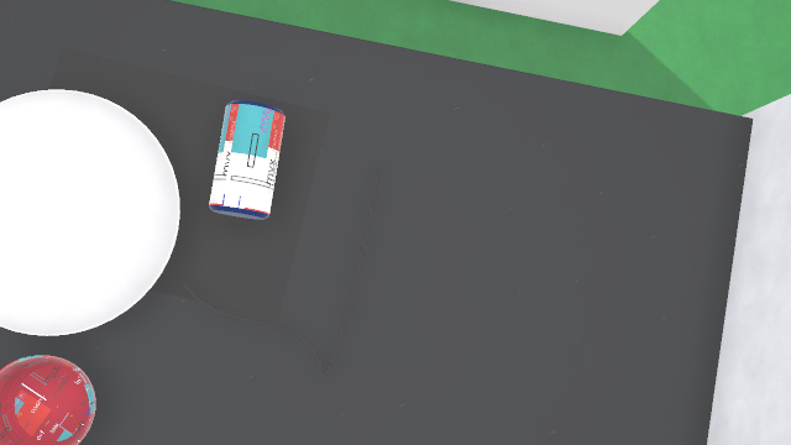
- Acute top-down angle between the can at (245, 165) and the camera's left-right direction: 82 degrees
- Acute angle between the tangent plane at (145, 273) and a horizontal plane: 31 degrees
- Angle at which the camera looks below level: 84 degrees
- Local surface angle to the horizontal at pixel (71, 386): 0 degrees
